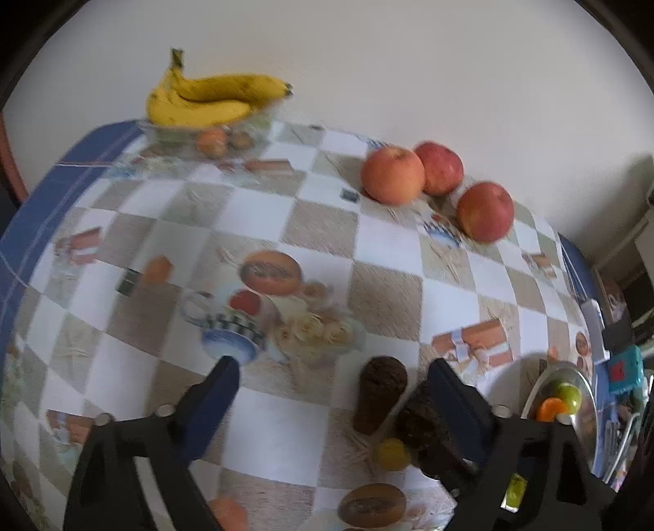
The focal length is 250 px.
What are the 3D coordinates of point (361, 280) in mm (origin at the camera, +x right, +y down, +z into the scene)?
(25, -6, 209)

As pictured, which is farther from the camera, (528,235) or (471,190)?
(528,235)

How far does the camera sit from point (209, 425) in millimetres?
69

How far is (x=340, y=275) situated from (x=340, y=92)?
28.5 centimetres

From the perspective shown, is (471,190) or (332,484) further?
(471,190)

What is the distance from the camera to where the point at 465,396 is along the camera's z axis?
7.9 cm

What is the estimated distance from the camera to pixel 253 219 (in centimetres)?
22.0

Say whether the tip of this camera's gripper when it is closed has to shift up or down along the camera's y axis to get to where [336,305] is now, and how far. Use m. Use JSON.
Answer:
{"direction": "up", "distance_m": 0.020}

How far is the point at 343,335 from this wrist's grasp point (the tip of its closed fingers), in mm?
57

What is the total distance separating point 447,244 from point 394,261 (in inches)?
3.14

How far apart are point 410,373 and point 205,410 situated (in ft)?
0.512

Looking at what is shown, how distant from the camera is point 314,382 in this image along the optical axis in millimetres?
168

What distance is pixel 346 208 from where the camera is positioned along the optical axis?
248mm

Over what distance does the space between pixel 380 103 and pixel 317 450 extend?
41.5 centimetres

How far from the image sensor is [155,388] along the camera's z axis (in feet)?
0.454

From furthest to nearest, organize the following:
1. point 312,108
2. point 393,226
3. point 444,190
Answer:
point 312,108 → point 444,190 → point 393,226

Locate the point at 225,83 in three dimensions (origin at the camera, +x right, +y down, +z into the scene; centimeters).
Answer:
(-12.7, -24.6, 20.9)

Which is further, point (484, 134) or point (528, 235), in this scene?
point (528, 235)

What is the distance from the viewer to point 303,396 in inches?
6.35

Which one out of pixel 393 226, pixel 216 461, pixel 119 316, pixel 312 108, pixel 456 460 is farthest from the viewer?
pixel 312 108

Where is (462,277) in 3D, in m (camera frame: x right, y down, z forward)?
(0.135, -0.010, 0.232)

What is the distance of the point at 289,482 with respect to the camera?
12.9 centimetres

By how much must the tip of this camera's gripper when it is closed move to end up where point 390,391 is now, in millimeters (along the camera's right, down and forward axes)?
(39, 32, 18)

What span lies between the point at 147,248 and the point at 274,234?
12.4cm

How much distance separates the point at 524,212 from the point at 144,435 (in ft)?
1.731

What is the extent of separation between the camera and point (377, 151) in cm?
23.8

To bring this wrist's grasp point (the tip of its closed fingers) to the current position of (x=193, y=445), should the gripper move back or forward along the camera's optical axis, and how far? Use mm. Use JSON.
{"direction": "back", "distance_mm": 73}
